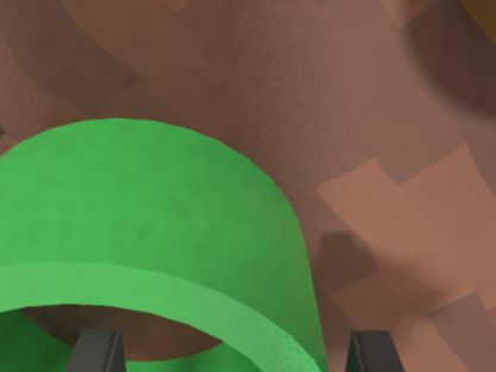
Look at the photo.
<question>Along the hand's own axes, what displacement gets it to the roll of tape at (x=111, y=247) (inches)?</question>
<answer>0.8 left; 1.5 up; 0.4 back</answer>
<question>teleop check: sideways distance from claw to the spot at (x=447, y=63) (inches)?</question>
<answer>1.9 right</answer>
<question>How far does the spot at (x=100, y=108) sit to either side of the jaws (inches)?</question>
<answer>1.2 left</answer>
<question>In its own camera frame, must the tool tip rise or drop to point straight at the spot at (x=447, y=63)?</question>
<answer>up</answer>
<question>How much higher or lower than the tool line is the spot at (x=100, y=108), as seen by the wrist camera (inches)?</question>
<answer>1.7 up</answer>
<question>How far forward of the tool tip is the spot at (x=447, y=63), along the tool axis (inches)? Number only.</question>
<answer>1.4</answer>
